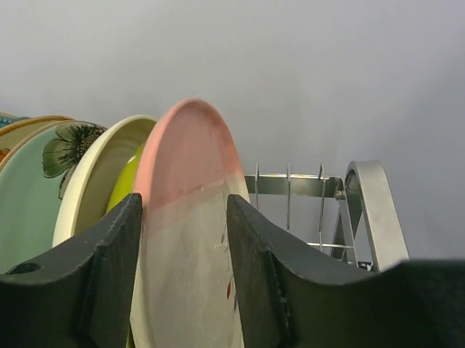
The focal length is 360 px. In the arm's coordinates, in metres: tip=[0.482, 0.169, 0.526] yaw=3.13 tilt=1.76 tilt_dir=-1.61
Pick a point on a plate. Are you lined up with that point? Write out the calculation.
Plate: at (186, 326)
Spot straight below the gripper: (211, 316)
Offset right in the image ~ -0.012 m
Offset up in the image ~ -0.014 m
Image right, in the arm's axes = (cos(yaw), sin(yaw)) = (cos(3.13), sin(3.13)) = (-1.000, 0.012)
Image up, in the arm's axes = (-sin(yaw), cos(yaw)) = (-0.012, -1.000)
Move = offset right * image right + offset up * image up = -0.012 * (-1.000, 0.012) + (-0.014) * (-0.012, -1.000) = (0.012, 0.014) m
New position = tip + move = (0.482, 0.169) + (0.012, 0.014) = (0.494, 0.183) m
Length of the move = sqrt(0.012**2 + 0.014**2) = 0.018 m
Lined up (within 0.02 m)? 0.018 < 0.02, so yes
